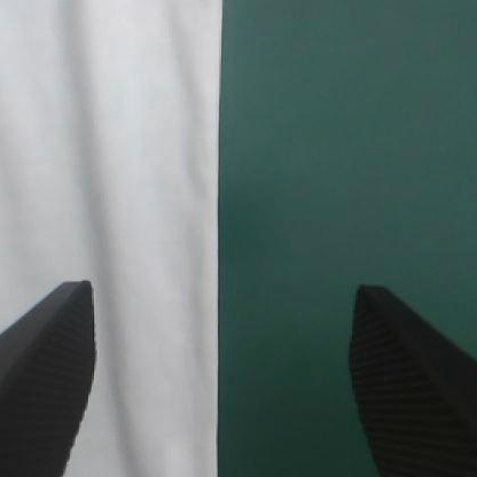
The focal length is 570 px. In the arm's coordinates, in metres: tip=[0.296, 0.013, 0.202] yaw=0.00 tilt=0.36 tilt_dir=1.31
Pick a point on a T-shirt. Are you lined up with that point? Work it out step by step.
T-shirt: pixel (24, 122)
Spot straight below the gripper: (192, 244)
Offset right in the picture ≈ -0.071 m
Offset up in the picture ≈ 0.050 m
Picture right, in the arm's axes = (cos(yaw), sin(yaw)) = (cos(0.00), sin(0.00)) = (1.000, 0.000)
Picture up, in the arm's axes = (-sin(yaw), cos(yaw)) = (0.000, 1.000)
Move = offset right × picture right + offset up × picture up = -0.071 × (1.000, 0.000) + 0.050 × (0.000, 1.000) = (-0.071, 0.050) m
New position = tip + move = (0.296, 0.013) + (-0.071, 0.050) = (0.225, 0.063) m
Length of the move = √((-0.071)² + 0.050²) = 0.087 m
Lined up (within 0.02 m)? 0.087 ≥ 0.02, so no
